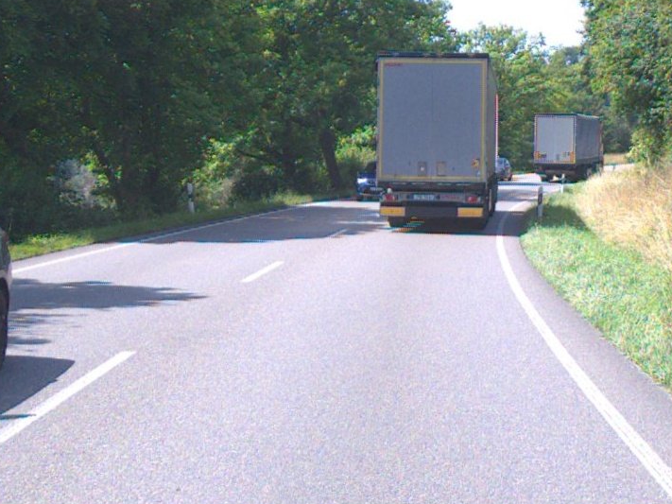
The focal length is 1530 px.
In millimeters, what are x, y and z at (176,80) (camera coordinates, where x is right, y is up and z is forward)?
(-4575, 4678, 43780)

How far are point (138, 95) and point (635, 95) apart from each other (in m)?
18.7

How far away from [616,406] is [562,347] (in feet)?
10.7

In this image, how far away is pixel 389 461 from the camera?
8.09m

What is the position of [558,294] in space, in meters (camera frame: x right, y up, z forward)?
(2.78, -0.51, 19.01)

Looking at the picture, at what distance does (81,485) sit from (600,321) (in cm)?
875

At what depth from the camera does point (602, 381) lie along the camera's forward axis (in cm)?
1125

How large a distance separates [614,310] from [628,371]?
3601mm

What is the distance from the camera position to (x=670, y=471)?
7.96 m

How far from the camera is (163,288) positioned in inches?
754

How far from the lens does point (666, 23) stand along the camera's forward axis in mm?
37342

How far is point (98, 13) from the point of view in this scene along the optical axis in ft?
112

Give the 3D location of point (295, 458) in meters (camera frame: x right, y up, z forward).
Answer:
(-0.22, -1.05, 8.25)

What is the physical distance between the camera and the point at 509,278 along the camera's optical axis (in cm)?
2151

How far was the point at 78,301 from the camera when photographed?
687 inches

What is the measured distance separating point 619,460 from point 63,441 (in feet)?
10.1

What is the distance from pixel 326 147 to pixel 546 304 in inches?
2236

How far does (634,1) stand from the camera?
46.9 meters
